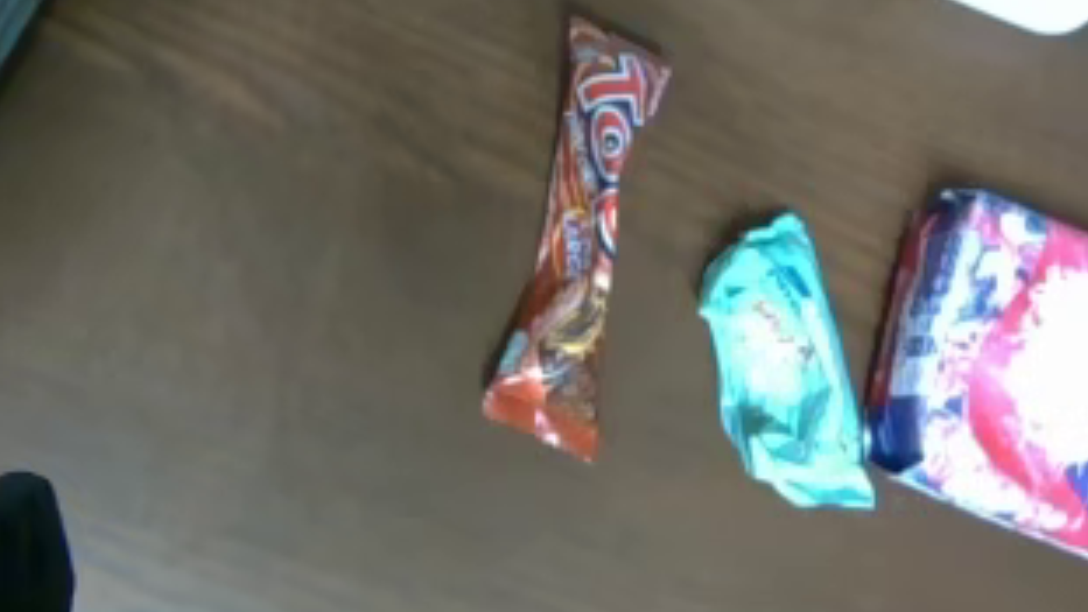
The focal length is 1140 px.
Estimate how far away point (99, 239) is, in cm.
43.0
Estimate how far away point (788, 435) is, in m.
0.46
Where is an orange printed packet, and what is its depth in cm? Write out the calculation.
Position in the image: (540, 400)
Edges: (538, 436), (613, 38)
Size in pixels = √((613 − 538)² + (436 − 38)²) = 405 px
Actual size ≈ 16.9 cm
Depth = focal length × actual size / size in pixels = 1140 × 16.9 / 405 = 47.6 cm
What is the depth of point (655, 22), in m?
0.53
